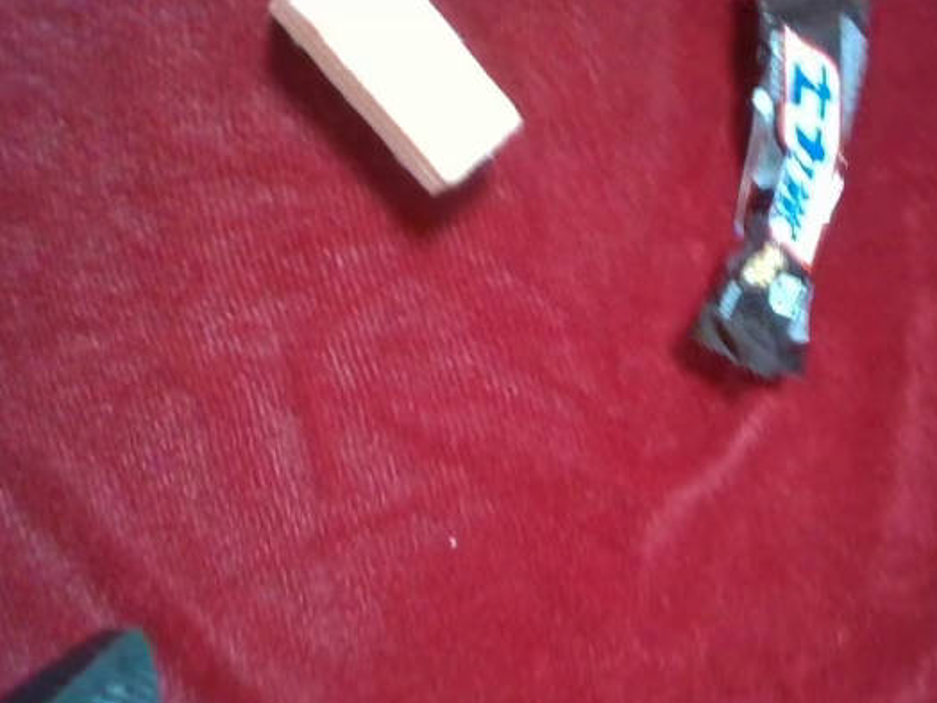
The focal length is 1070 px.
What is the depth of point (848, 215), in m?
0.346
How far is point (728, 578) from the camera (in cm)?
35.2
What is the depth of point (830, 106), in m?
0.312
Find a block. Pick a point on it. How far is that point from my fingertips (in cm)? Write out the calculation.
Where the fingertips would meet: pixel (583, 695), depth ≈ 12.0 cm
Block: pixel (378, 38), depth ≈ 27.4 cm
Ahead = object depth − fingertip depth = 27.4 − 12.0 = 15.4 cm
Right of the fingertips ≈ -4.6 cm
Down from the fingertips ≈ -12.7 cm
Straight-line distance = √(ahead² + right² + down²) = √(15.4² + (-4.6)² + (-12.7)²) = 20.5 cm
